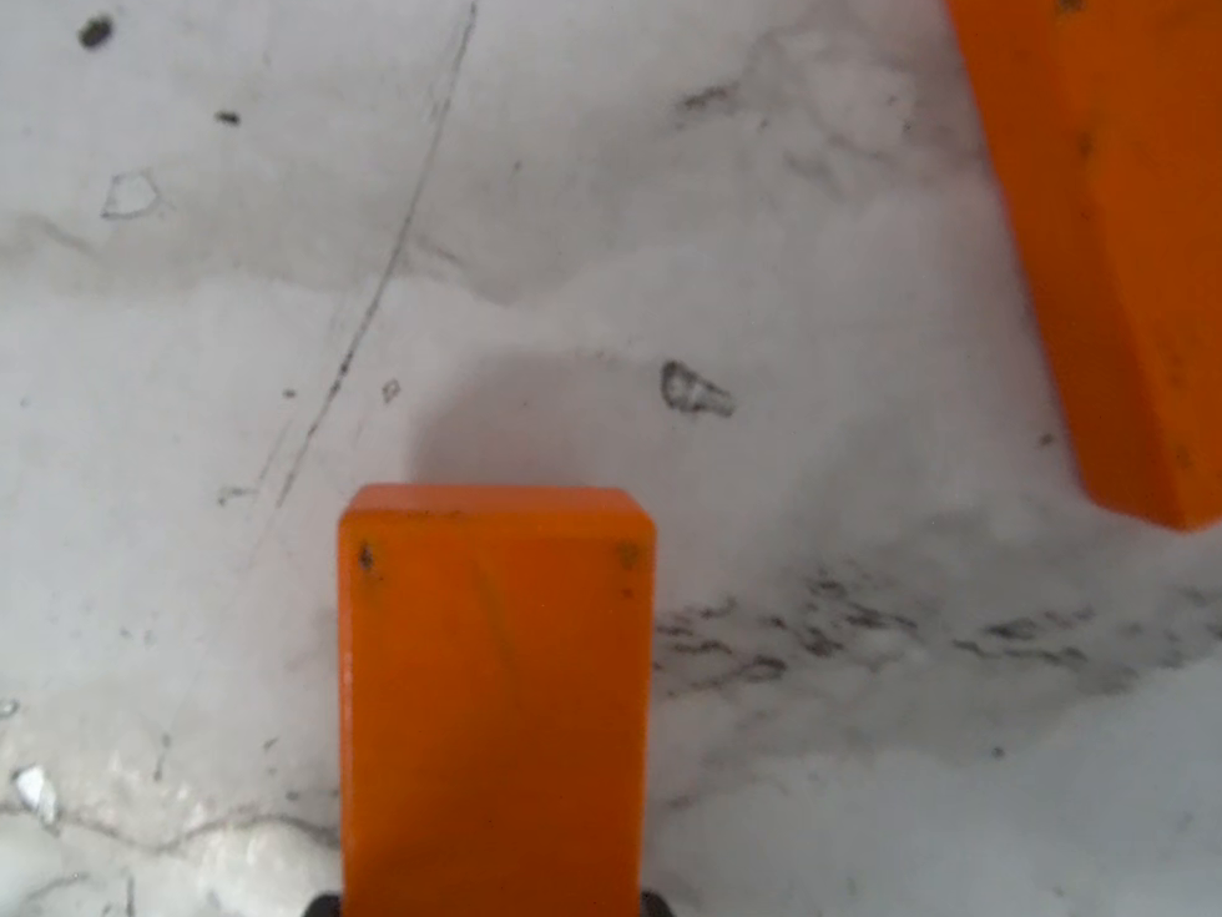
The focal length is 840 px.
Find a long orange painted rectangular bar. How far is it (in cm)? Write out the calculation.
Position in the image: (496, 585)
Edge pixels: (344, 867), (639, 867)
Size in pixels = 639 - 344 = 295 px
Physical size: about 2.8 cm
Distance = focal length * physical size / size in pixels = 840 * 2.8 / 295 = 8.0 cm
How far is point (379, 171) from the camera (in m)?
0.089
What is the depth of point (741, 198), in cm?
8.9
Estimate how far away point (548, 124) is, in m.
0.088
